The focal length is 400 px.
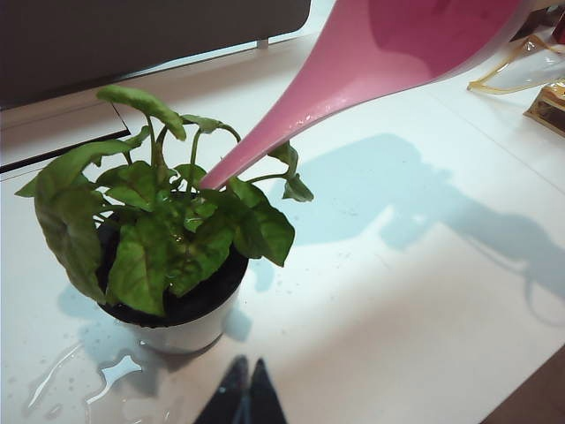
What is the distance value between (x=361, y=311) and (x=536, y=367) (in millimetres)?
199

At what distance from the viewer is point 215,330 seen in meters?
0.384

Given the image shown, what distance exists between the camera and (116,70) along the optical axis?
2.202ft

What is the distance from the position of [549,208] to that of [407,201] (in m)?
0.221

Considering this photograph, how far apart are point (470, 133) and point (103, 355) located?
65.1 cm

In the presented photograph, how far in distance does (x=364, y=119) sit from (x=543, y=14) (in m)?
0.585

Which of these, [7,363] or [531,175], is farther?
[531,175]

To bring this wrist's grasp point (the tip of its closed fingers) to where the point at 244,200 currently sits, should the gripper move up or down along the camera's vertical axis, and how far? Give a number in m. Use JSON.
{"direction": "up", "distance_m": 0.047}

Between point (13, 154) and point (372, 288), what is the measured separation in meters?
0.525

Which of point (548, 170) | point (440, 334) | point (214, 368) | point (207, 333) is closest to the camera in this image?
point (207, 333)

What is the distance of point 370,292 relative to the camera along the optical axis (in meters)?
0.483

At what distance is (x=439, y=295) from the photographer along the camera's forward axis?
491mm

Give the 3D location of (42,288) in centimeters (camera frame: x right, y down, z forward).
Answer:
(-27.3, 8.3, 44.5)

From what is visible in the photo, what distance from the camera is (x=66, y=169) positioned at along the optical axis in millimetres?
197

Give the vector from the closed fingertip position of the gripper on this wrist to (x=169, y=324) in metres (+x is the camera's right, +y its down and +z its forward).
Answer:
(-0.082, 0.046, 0.209)

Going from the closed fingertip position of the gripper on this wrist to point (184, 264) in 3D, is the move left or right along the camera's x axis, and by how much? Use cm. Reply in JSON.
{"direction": "left", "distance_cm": 5.9}

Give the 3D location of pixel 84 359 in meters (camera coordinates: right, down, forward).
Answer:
(-0.205, 0.146, 0.402)

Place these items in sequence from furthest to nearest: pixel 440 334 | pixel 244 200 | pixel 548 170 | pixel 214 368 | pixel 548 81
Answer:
pixel 548 81
pixel 548 170
pixel 440 334
pixel 214 368
pixel 244 200

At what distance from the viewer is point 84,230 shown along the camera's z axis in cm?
18.7

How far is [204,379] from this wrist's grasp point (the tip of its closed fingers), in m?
0.341

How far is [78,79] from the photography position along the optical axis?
64.6cm

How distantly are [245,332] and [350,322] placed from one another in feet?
0.387

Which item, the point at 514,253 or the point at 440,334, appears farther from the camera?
the point at 514,253

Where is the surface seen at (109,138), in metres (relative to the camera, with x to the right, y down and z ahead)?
(-0.271, -0.113, 0.606)

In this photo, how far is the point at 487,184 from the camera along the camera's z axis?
626 mm

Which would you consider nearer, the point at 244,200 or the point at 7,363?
the point at 244,200

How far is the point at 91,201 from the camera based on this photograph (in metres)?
0.188
